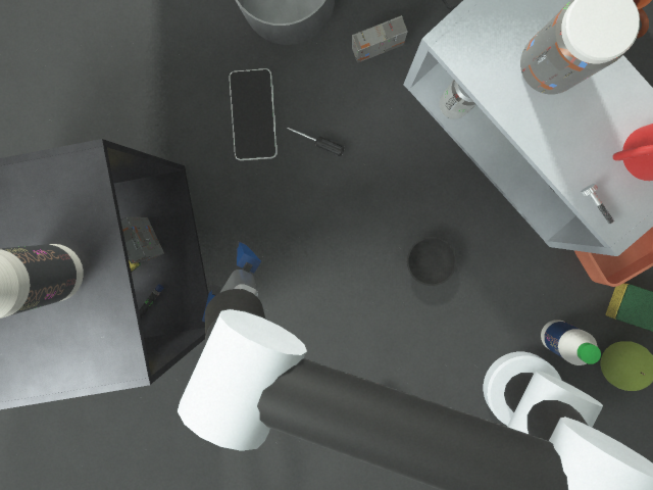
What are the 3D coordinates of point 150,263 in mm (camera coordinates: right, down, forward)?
(-317, 34, 906)

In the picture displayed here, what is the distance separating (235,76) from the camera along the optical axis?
88.3 cm

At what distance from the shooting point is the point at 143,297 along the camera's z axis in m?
0.910

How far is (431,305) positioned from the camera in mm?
897

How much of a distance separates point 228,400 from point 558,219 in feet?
2.141

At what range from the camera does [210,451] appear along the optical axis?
929 mm

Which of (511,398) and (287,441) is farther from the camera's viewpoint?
(287,441)

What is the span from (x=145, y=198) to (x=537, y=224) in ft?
2.260

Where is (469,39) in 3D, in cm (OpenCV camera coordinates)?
(18.6, -26.7, 65.4)

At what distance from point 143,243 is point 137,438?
377 mm

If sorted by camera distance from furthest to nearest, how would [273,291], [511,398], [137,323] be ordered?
[273,291] → [511,398] → [137,323]

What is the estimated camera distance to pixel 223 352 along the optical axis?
1.602 feet

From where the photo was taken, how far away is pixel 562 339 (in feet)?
2.652

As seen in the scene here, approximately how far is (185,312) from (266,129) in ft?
1.179

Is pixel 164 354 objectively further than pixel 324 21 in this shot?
No

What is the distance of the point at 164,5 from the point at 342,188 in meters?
0.450

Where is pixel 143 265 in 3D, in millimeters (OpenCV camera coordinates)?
(-330, 38, 907)

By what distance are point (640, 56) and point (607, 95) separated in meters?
0.301

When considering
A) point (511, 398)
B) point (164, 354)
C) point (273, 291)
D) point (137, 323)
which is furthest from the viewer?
point (273, 291)

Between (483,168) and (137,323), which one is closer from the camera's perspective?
(137,323)

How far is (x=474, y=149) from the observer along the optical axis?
86.6 cm

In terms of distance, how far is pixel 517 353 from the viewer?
880 mm

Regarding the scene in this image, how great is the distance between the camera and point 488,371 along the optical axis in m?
0.892
